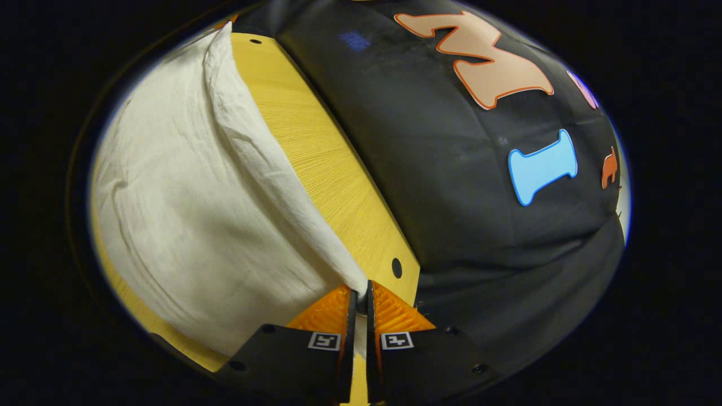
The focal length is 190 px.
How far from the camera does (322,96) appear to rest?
40.6 centimetres

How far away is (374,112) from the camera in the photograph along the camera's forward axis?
377 mm

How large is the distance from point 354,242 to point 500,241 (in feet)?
1.498

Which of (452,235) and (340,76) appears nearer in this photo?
(340,76)

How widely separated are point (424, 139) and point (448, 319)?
2.387 feet

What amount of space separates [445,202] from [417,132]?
21.3 cm

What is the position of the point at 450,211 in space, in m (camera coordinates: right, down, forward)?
(0.237, 0.014, 0.444)

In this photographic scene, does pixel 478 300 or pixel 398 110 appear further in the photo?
pixel 478 300

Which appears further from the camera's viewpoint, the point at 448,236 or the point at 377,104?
the point at 448,236

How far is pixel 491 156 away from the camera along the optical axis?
331 millimetres

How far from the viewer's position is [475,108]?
28.4cm

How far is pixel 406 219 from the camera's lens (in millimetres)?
509

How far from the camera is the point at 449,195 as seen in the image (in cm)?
42.2

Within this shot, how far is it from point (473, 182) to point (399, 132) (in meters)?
0.226

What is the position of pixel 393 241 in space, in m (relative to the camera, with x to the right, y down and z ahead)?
(0.084, 0.101, 0.464)

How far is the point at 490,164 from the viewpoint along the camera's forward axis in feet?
1.123

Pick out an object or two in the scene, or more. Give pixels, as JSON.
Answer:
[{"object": "trousers", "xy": [186, 214]}]

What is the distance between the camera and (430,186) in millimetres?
430
